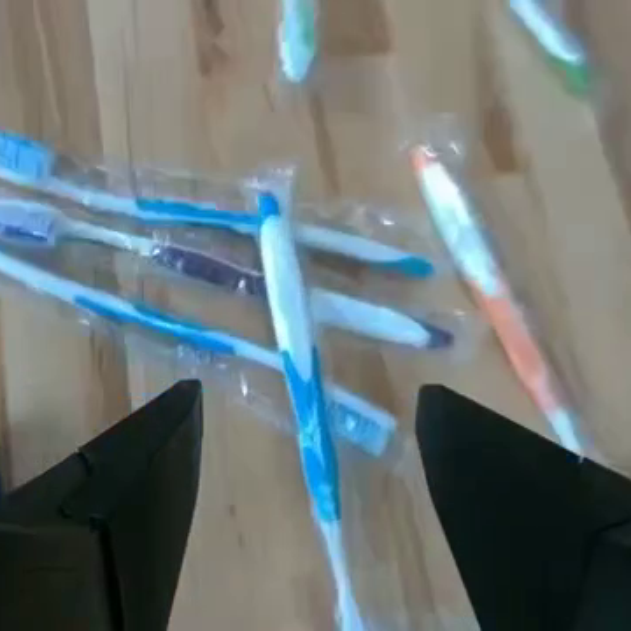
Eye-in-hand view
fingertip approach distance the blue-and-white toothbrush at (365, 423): 0.088 metres.
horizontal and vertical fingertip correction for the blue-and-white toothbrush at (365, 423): Right by 0.028 metres, down by 0.052 metres.
